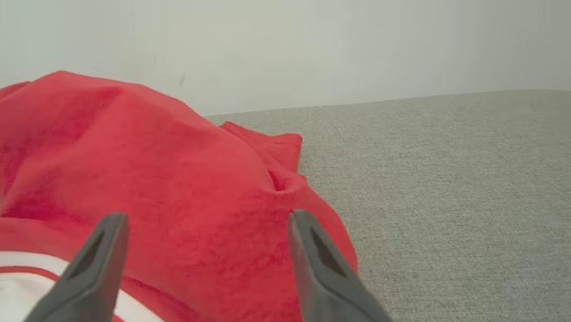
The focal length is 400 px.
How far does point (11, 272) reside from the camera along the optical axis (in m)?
0.189

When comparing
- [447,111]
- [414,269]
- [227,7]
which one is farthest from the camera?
[227,7]

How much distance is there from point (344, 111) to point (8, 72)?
1.663 ft

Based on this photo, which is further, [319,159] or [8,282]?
[319,159]

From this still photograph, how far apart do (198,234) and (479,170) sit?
22.1 cm

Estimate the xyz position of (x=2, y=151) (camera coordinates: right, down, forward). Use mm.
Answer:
(-168, -7, 217)

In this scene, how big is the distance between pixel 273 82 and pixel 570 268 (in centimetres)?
45.1

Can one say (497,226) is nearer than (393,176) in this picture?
Yes

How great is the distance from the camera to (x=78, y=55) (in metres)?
0.569

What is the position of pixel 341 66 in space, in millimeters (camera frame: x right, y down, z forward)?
(76, -130, 602)

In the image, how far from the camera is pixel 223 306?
158 mm

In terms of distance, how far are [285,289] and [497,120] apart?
0.302 metres

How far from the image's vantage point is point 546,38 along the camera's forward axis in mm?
602

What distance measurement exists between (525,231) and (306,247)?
20.1cm

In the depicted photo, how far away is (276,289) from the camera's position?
16.9cm

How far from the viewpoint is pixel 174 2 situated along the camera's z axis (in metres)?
0.551

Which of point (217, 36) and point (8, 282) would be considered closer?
point (8, 282)

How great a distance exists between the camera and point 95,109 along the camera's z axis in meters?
0.220

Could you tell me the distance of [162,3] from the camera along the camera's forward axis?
1.805 ft

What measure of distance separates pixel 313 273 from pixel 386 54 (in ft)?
1.818

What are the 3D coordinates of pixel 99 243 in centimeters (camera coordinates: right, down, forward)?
(-4.5, 2.0, 9.1)

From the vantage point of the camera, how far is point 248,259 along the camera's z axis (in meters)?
0.172

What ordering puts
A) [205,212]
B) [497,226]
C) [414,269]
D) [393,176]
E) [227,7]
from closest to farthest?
[205,212] < [414,269] < [497,226] < [393,176] < [227,7]
